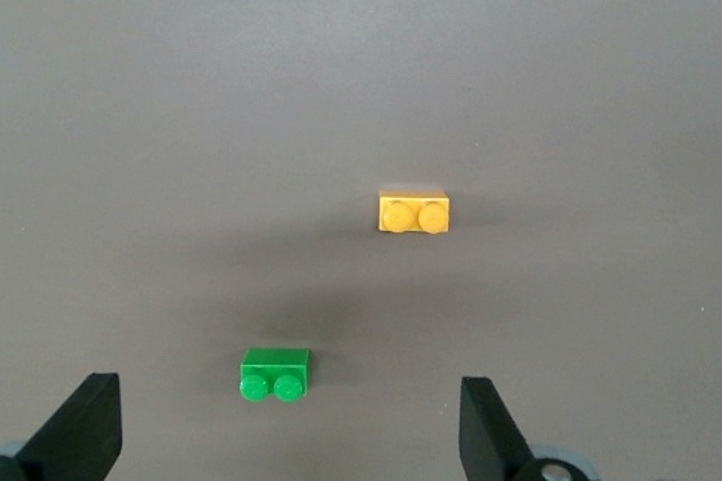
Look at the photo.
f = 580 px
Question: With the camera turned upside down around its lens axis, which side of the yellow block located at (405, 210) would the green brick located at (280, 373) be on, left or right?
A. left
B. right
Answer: B

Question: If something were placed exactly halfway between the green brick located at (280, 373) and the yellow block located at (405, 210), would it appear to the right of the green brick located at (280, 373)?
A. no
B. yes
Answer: B

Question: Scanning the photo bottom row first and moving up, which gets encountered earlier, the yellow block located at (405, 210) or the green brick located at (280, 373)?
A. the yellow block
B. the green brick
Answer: B

